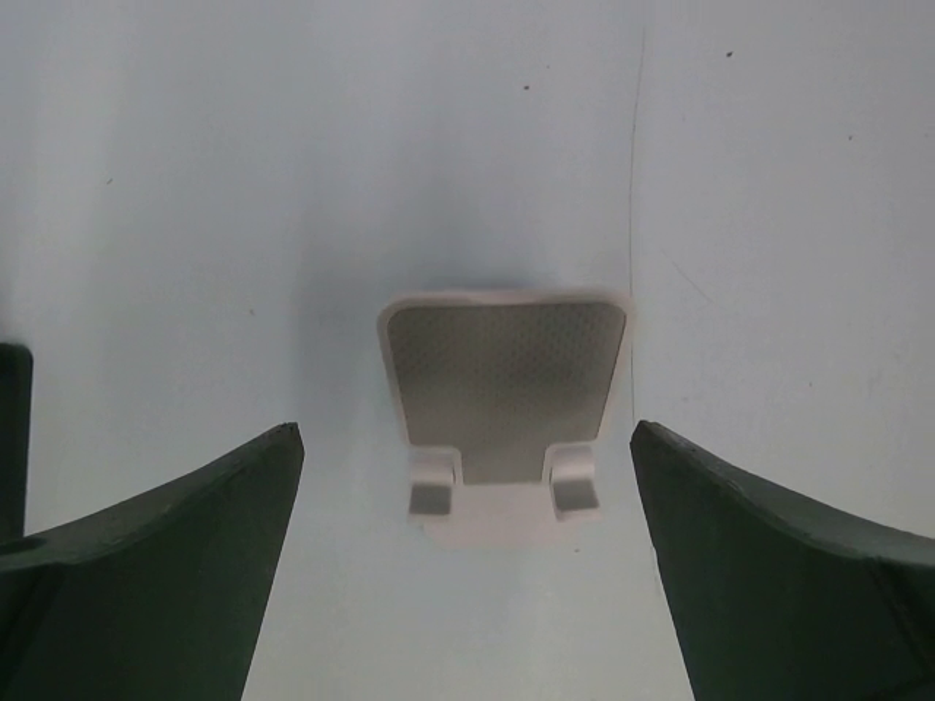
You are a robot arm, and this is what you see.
How far ahead of your fingertips is the small white stand at pixel (504,389), counting only the way the gripper faces?

Around 0.014 meters

Figure out whether the small white stand at pixel (504,389) lies left or right of the hand.

Right

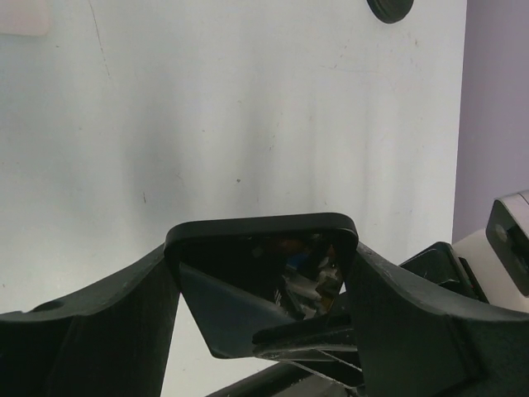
How far ahead of your fingertips is the pale flat stand at pixel (23,16), counting only the way the gripper faces?

Around 0.180 meters

Figure out whether the pale flat stand at pixel (23,16) lies left or right of the hand.

Left

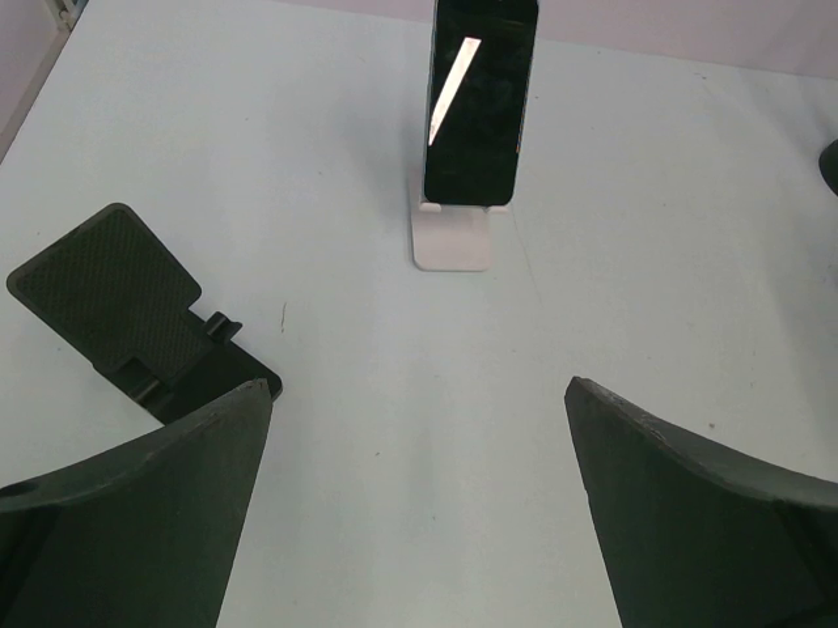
How far ahead of your fingertips is the black folding stand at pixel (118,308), counting only the way the gripper faces?

Around 0.095 meters

Figure out whether the black folding stand lies left or right of the hand.

Left

